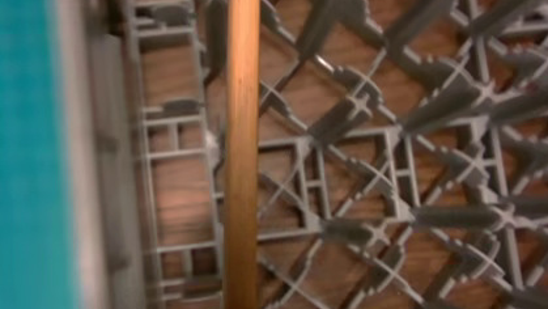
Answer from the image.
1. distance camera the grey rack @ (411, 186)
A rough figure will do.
Somewhere near 25cm.
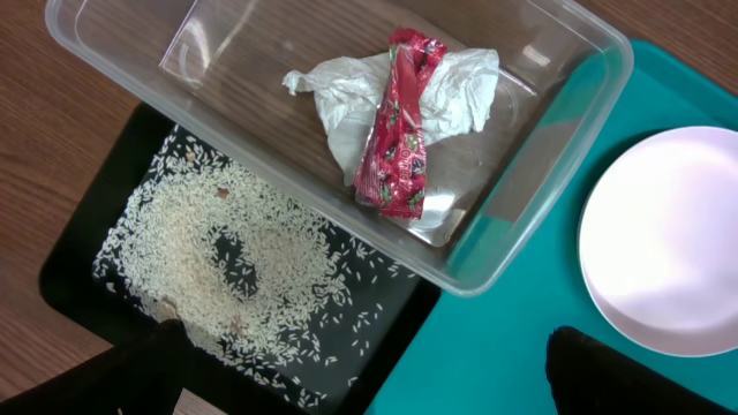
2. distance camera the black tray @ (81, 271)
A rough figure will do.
Somewhere near 31cm.
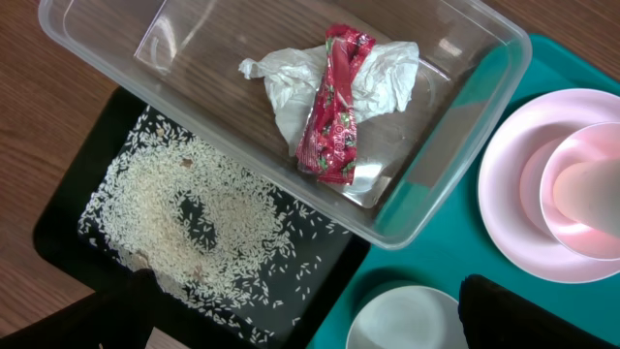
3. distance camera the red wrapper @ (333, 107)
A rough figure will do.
Somewhere near 26cm.
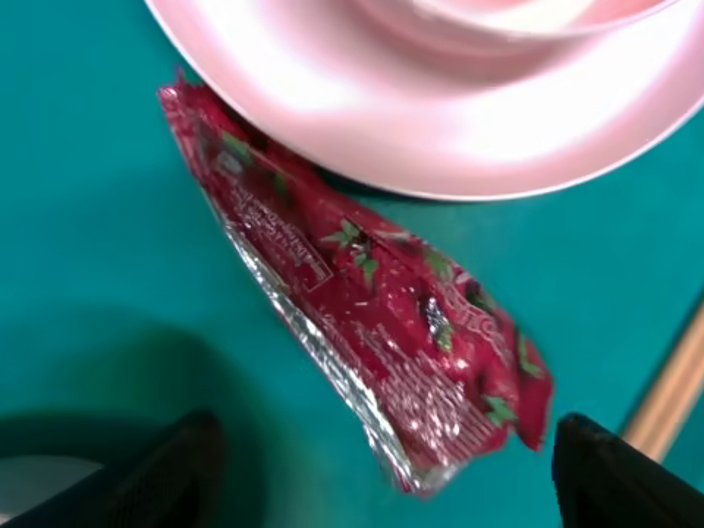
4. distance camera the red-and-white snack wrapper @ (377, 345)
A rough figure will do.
Somewhere near 12cm.
